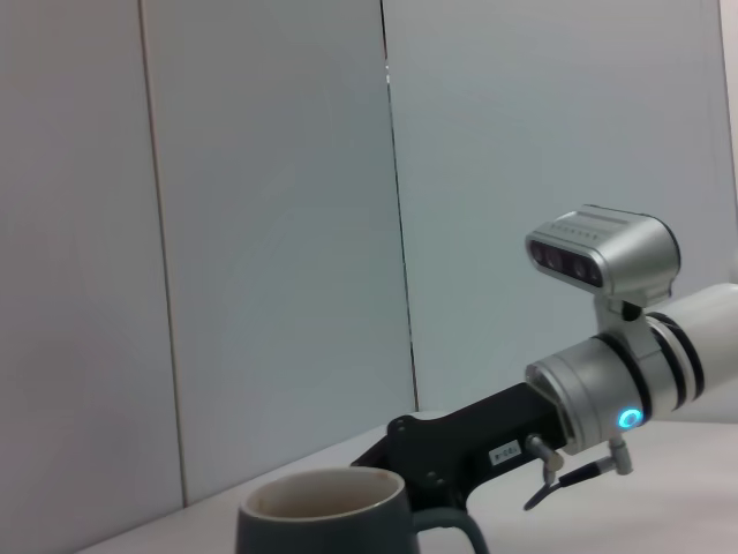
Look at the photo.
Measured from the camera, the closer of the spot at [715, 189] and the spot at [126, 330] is the spot at [126, 330].
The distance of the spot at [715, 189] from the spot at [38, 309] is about 62.9 cm.
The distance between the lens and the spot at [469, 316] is 89.0 cm.
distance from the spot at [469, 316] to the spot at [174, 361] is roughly 40.6 cm
